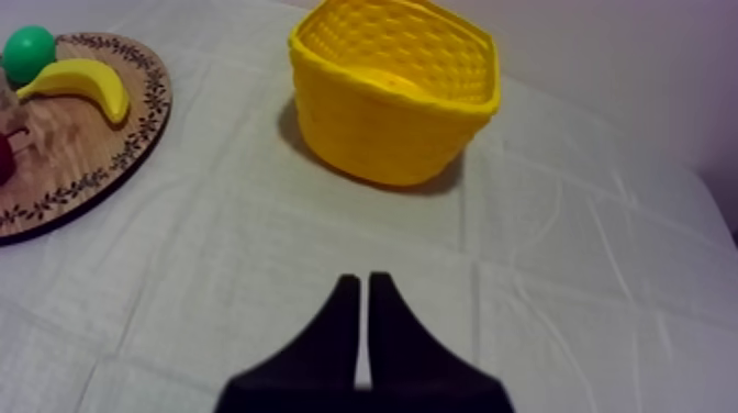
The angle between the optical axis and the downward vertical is 44 degrees.
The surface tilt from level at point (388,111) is 84 degrees.
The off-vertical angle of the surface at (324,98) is 10 degrees.
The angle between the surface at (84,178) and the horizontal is 7 degrees.
